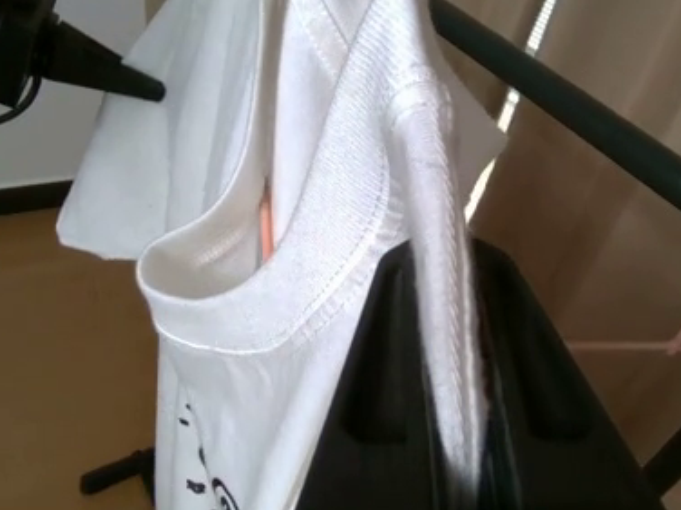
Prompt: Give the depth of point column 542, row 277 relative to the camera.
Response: 0.7 m

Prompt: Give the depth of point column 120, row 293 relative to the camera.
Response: 1.8 m

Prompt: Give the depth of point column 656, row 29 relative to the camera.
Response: 0.6 m

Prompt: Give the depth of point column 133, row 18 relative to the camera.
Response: 1.8 m

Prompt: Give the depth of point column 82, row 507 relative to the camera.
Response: 1.3 m

